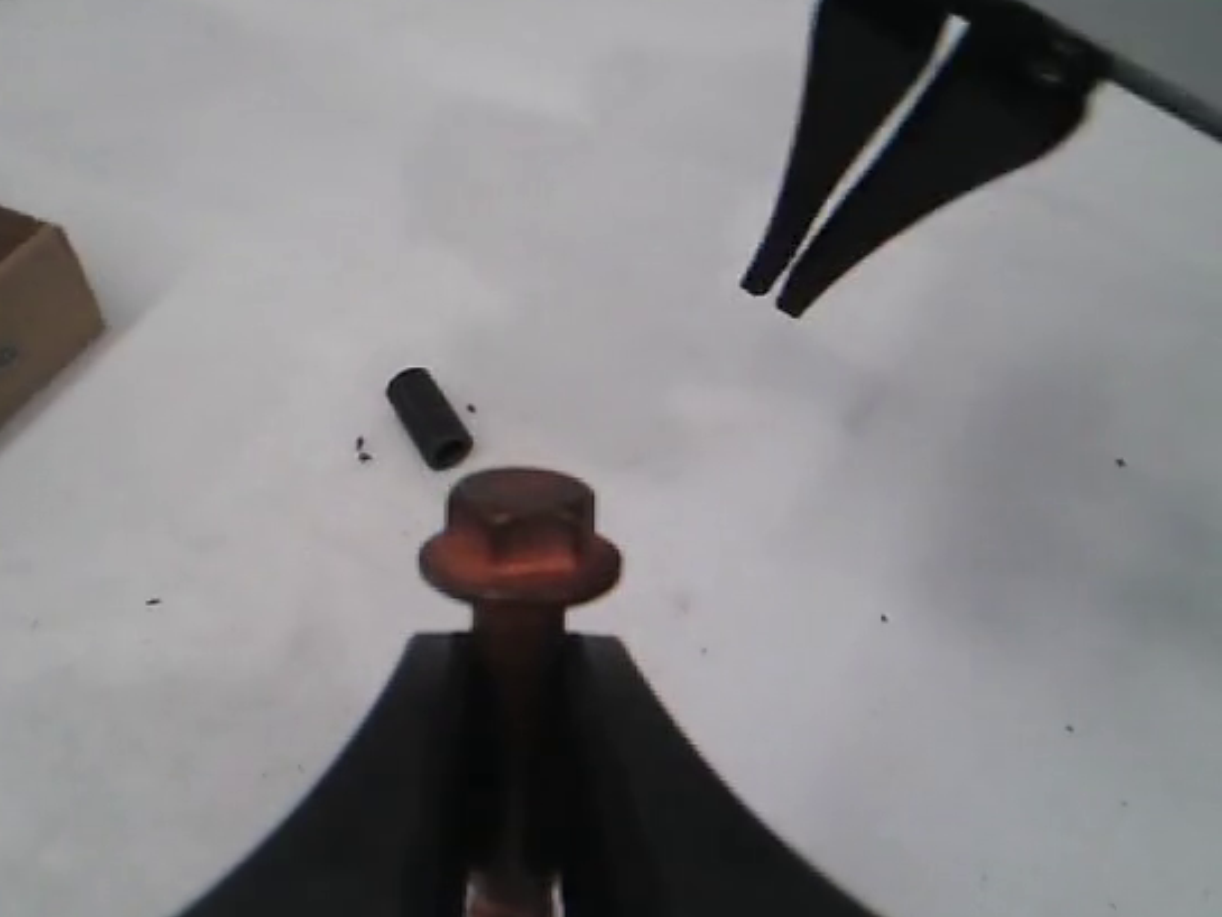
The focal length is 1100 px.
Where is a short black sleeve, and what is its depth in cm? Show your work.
Location: (427, 420)
Edge pixels: (402, 373), (456, 463)
Size in the image = √((456 - 402)² + (463 - 373)²) = 105 px
Physical size ≈ 3.5 cm
Distance = focal length · physical size / size in the image = 1100 · 3.5 / 105 = 36.7 cm
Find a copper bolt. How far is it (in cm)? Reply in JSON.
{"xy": [519, 545], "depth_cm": 10.1}
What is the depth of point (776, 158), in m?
0.47
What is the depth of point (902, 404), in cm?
38.4
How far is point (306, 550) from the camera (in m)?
0.35
